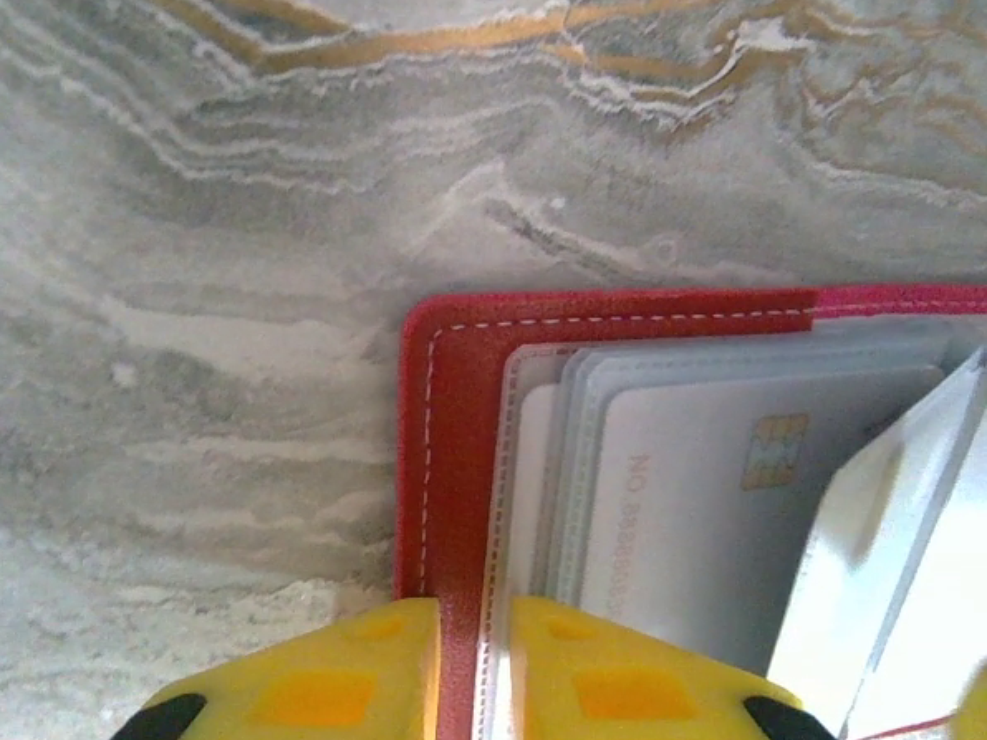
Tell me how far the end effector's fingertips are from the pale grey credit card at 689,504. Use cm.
Roughly 3.6 cm.

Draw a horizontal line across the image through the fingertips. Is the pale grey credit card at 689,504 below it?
No.

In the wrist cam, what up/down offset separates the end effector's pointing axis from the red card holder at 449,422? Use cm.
Up 3.2 cm.

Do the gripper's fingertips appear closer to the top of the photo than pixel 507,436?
No.

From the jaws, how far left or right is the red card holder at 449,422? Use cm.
Left 0.3 cm.

